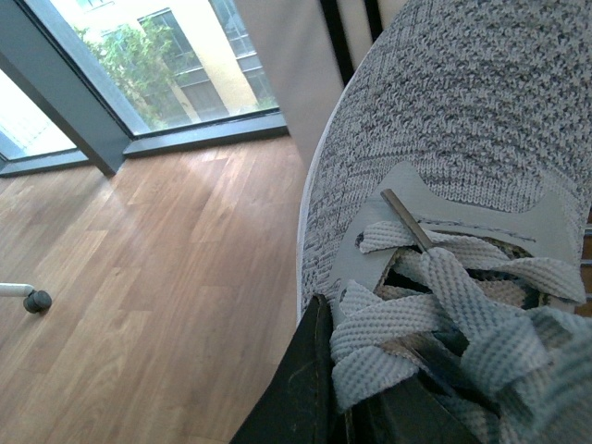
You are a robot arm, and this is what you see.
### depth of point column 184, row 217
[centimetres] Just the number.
125.5

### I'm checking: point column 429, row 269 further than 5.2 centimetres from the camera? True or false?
True

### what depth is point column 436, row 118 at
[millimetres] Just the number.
100

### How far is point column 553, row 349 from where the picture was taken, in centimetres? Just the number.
6.1

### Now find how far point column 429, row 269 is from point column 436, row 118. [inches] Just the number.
1.9

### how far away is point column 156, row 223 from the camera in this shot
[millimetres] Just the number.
1292

